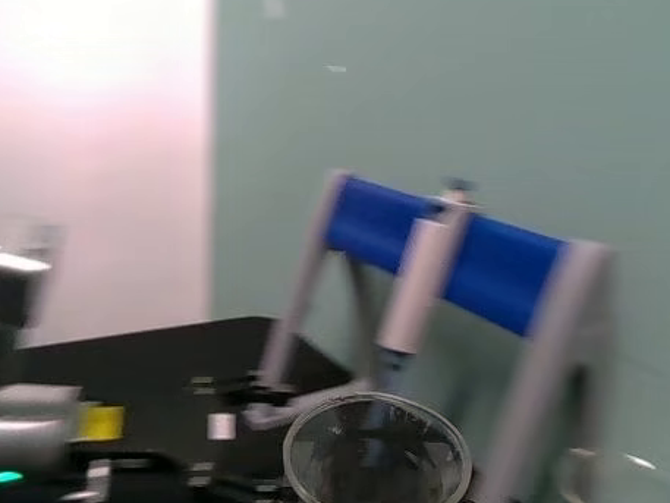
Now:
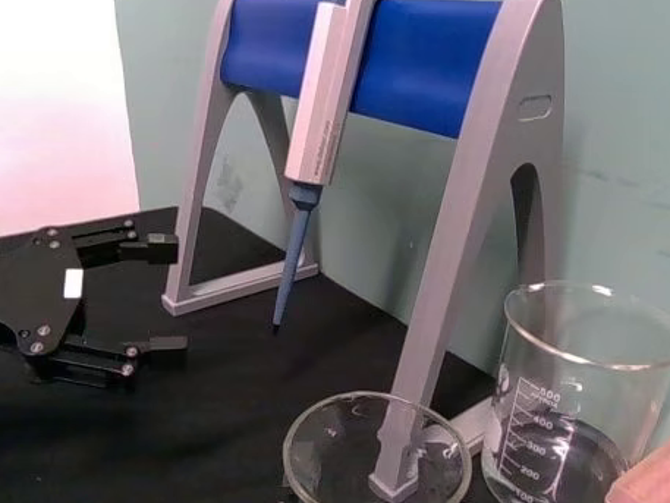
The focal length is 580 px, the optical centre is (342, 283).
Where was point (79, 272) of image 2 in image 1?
[224, 416]
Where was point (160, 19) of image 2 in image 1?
[253, 159]
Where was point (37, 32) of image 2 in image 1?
[144, 157]
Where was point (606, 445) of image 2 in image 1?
out of view
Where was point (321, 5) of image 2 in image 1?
[428, 221]
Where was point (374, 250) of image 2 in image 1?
[434, 388]
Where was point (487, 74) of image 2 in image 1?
[558, 299]
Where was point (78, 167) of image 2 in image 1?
[158, 270]
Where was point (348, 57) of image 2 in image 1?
[444, 261]
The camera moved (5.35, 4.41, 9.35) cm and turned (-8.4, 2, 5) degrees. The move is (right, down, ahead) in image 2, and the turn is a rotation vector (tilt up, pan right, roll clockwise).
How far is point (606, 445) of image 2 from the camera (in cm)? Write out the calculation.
Same point in image 1: out of view, so can't triangulate
Depth ≈ 29.5 cm
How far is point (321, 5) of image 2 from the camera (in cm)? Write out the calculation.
Same point in image 1: (428, 221)
Lens distortion: small
With the camera's turn undone = (428, 221) rotated by (8.4, -2, -5) degrees = (400, 127)
Parallax in y = 127 - 5 = 122 px
Pixels from centre = 127 - 283 = -156 px
Depth = (focal length · move down - pixels from centre · move ahead) / parallax = (580 · 4.41 - (-156) · 9.35) / 122 = (2557.8 - (-1458.6)) / 122 = 4016.4 / 122 = 32.9 cm
